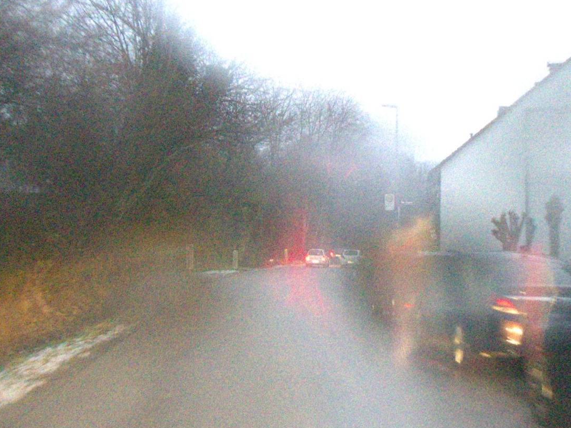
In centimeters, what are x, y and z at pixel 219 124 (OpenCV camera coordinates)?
(-187, -243, 2410)

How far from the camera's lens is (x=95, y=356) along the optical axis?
36.5 feet

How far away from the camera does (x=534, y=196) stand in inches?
1567

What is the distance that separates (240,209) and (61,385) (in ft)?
159

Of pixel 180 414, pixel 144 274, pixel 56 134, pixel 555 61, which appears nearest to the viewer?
pixel 180 414

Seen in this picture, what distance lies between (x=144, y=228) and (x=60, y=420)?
25.1 m

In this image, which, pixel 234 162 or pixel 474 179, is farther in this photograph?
pixel 234 162

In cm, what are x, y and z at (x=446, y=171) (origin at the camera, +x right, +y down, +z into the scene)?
(787, -197, 4164)

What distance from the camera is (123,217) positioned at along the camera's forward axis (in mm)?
25210

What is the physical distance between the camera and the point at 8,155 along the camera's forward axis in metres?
15.1

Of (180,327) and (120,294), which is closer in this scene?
(180,327)

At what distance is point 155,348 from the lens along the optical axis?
11.7 meters

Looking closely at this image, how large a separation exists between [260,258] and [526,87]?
119 feet

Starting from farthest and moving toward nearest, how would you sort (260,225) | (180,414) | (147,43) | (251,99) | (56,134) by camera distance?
1. (260,225)
2. (251,99)
3. (147,43)
4. (56,134)
5. (180,414)

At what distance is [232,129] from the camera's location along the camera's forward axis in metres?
23.9

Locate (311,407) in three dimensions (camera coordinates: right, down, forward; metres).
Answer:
(0.24, 1.68, 7.68)

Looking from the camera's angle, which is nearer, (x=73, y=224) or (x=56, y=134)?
(x=56, y=134)

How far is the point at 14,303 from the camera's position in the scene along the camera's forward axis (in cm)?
1617

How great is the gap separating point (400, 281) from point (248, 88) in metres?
9.03

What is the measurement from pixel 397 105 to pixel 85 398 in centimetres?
3157

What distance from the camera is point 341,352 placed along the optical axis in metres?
11.8

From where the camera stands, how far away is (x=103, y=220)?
77.2 ft

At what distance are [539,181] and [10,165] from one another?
97.2ft
